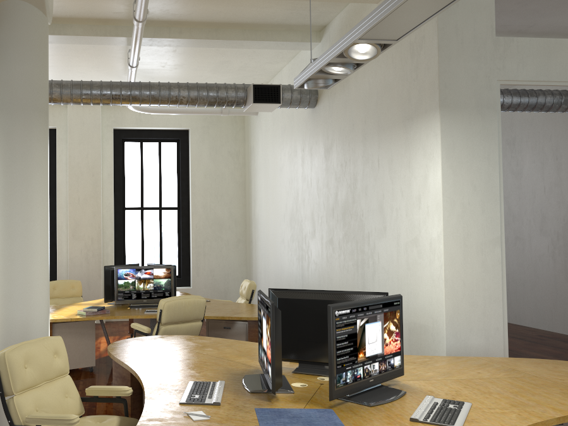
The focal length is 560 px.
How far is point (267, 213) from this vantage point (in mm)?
10307

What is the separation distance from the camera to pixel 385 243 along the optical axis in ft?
20.3

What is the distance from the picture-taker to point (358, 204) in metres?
6.79

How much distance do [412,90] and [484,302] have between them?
2.05 metres

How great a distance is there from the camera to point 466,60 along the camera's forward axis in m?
5.38

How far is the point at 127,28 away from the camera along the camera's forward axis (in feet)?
23.3

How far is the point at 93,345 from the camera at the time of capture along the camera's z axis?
21.8 feet

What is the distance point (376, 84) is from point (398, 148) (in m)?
0.89

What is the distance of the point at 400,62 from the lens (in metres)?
5.90

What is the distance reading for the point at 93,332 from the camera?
665 centimetres

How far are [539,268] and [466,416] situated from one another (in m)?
8.68

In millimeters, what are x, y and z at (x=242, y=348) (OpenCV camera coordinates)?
(-338, 1122, 4648)

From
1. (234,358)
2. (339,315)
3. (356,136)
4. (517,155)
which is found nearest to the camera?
(339,315)

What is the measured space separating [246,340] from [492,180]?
3.20 m

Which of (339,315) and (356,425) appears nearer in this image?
(356,425)

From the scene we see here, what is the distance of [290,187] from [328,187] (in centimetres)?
156

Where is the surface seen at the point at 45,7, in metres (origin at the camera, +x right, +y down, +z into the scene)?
(-2.05, -1.79, 4.60)

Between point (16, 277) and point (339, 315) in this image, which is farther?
point (16, 277)

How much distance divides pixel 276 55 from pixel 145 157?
11155 mm

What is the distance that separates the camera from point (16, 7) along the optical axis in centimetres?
447

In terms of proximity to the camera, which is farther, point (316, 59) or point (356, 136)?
point (356, 136)

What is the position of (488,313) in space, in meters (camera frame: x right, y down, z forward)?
(1.73, 0.88, 5.33)

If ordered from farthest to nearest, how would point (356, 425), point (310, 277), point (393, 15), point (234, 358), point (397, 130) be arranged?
point (310, 277)
point (397, 130)
point (234, 358)
point (393, 15)
point (356, 425)
